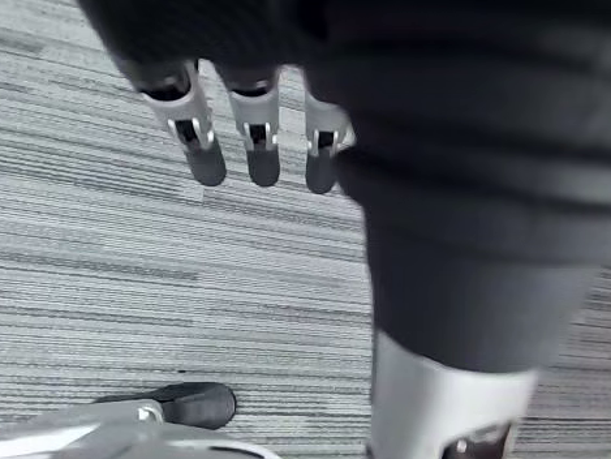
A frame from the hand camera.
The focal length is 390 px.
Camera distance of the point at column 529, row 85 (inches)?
about 1.5 in

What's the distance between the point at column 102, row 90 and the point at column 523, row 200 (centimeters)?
about 73.0 cm

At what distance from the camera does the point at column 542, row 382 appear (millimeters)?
about 708 mm

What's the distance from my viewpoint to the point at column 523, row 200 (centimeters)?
about 4.2 cm

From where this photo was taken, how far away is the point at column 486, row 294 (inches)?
about 1.9 in

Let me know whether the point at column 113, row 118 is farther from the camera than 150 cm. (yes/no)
no

